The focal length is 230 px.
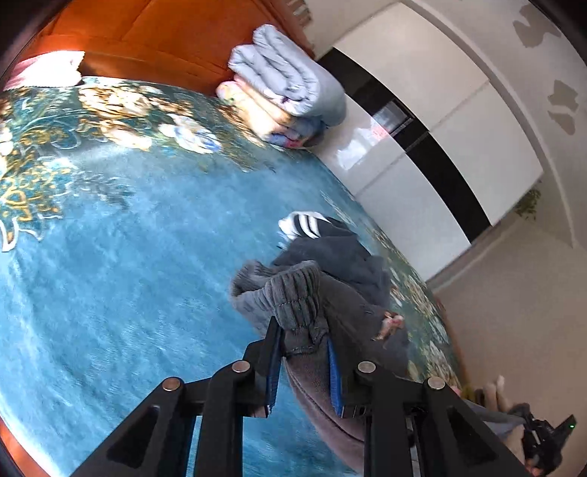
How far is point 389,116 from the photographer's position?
5.039ft

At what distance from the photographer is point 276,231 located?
1.563 feet

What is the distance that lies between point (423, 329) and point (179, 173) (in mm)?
955

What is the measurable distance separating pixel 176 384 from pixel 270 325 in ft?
0.177

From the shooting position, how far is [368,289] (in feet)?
1.470

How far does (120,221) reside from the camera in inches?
8.48

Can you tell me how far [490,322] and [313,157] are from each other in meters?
2.602

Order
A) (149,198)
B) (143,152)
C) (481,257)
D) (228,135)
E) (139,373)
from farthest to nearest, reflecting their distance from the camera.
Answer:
(481,257) > (228,135) > (143,152) > (149,198) > (139,373)

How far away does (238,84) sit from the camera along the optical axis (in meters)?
0.840

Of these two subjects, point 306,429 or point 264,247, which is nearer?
point 306,429

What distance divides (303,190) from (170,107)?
0.537 m

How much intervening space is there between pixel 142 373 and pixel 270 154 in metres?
0.839

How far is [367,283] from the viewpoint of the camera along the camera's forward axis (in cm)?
45.6

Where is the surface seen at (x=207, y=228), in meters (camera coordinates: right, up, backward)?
(-0.129, 0.017, -0.330)

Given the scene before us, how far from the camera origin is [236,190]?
477 mm

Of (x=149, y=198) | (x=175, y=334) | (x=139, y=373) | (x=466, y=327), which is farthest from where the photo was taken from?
(x=466, y=327)

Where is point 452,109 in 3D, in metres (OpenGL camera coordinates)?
(1.280, 1.105, -1.333)

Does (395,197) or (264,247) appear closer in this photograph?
(264,247)

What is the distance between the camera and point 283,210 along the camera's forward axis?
0.574 m

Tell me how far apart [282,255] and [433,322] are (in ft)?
3.230

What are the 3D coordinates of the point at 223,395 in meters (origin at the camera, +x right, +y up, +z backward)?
(-0.022, -0.048, -0.057)

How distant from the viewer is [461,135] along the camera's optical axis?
138.7 centimetres
